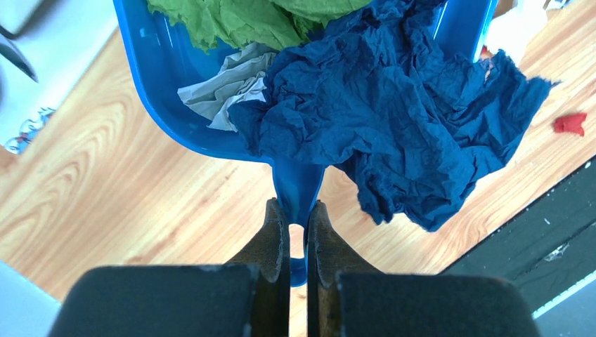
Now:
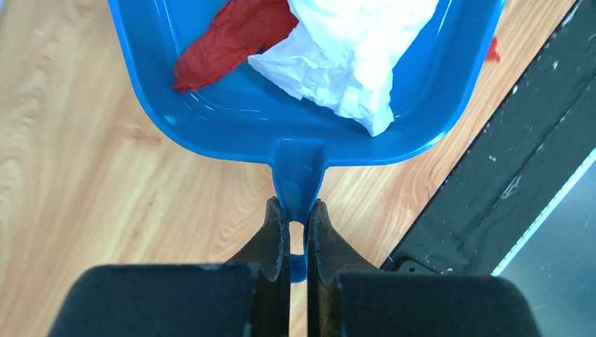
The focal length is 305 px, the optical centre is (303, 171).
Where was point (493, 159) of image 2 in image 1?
[547, 222]
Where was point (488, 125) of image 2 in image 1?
[552, 190]
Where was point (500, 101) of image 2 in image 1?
[571, 172]
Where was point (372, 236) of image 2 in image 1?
[415, 262]
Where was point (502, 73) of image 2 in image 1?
[581, 147]
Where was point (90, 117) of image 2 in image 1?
hidden
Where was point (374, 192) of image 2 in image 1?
hidden
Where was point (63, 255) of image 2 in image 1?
[133, 203]
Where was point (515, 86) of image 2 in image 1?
[588, 162]
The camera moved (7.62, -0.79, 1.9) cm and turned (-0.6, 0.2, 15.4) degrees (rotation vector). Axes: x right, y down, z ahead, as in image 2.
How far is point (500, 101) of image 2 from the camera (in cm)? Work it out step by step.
Same point in image 1: (571, 172)
Lens distortion: small
With the camera's turn undone = (571, 172) rotated by (0.6, -0.2, -15.4) degrees = (560, 98)
Disparity in x = 560 - 500 = 60 px
Pixels from centre = 560 - 303 = 257 px
Depth = (focal length * move right - pixels from centre * move ahead) / disparity = (305 * 7.62 - 257 * 1.9) / 60 = (2324.1 - 488.3) / 60 = 1835.8 / 60 = 30.6 cm
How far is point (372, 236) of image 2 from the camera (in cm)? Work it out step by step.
Same point in image 1: (415, 262)
Lens distortion: small
With the camera's turn undone = (415, 262) rotated by (0.6, -0.2, -15.4) degrees = (433, 226)
Disparity in x = 433 - 372 = 61 px
Pixels from centre = 433 - 303 = 130 px
Depth = (focal length * move right - pixels from centre * move ahead) / disparity = (305 * 7.62 - 130 * 1.9) / 61 = (2324.1 - 247) / 61 = 2077.1 / 61 = 34.1 cm
